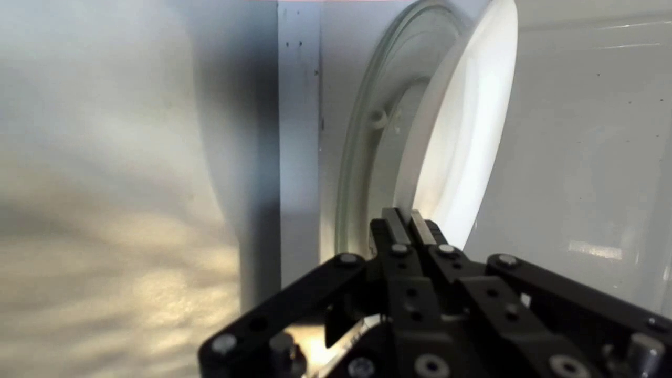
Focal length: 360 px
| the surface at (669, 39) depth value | 0.291 metres |
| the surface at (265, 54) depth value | 0.192 metres |
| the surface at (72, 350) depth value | 0.134 metres |
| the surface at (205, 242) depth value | 0.176 metres |
